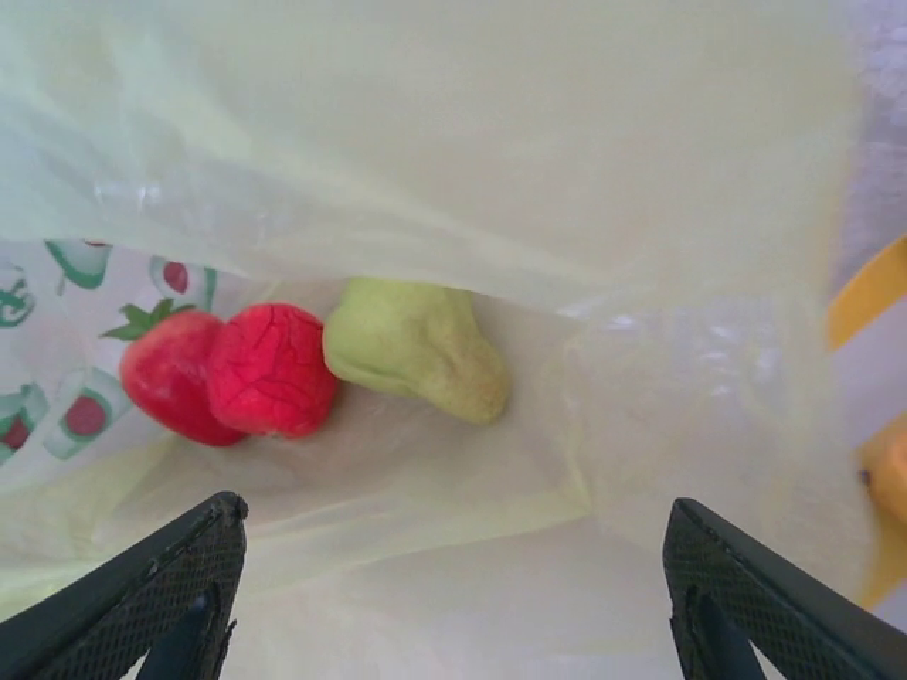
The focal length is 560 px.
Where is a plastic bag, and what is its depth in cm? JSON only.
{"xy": [468, 157], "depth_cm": 32.7}
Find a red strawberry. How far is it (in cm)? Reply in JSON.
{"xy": [167, 374], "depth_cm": 26.6}
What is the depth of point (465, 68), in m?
0.358
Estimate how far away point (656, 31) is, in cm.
32.0
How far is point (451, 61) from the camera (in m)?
0.361
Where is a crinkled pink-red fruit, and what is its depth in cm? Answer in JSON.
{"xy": [271, 369], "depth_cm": 24.3}
